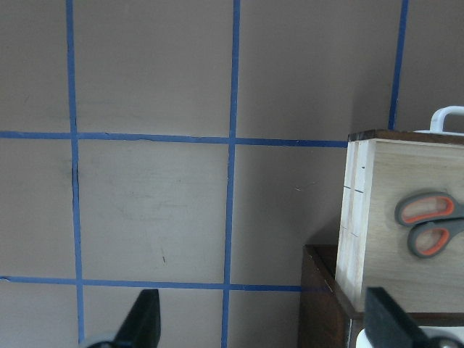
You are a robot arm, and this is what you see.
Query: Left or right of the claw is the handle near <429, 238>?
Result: right
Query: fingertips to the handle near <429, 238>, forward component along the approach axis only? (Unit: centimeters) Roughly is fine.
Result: 25 centimeters
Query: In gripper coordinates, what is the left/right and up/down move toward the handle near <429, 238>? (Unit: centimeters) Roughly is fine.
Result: right: 23 centimeters, down: 5 centimeters
